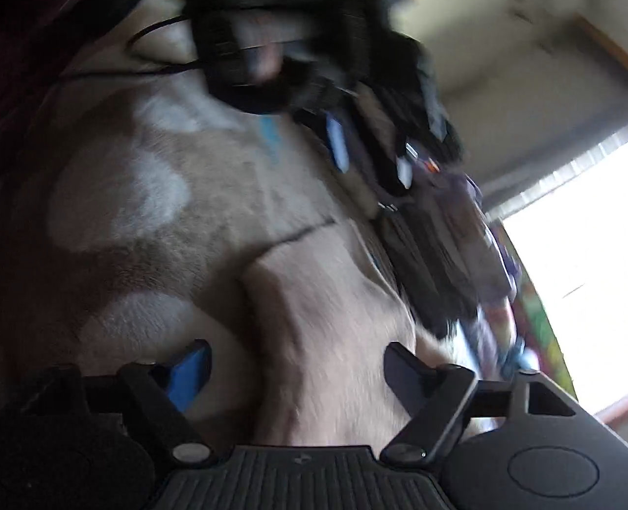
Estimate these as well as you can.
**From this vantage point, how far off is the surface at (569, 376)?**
1.35 m

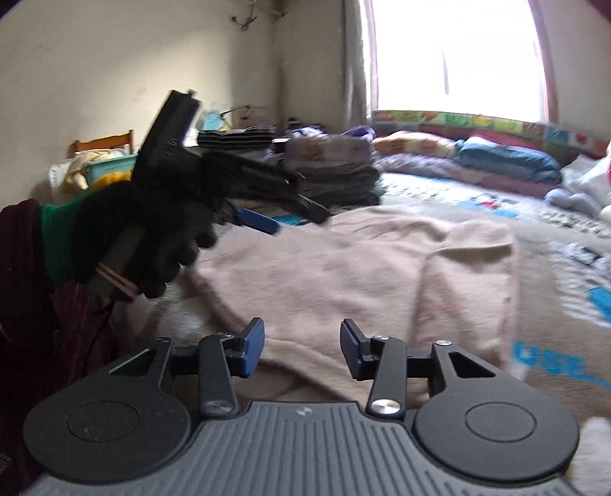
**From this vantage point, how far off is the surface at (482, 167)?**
1.10 m

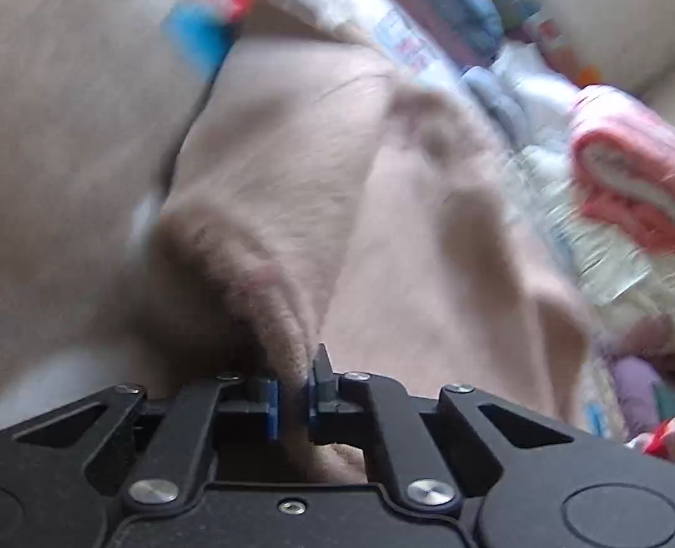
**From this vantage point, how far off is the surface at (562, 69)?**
1.66 m

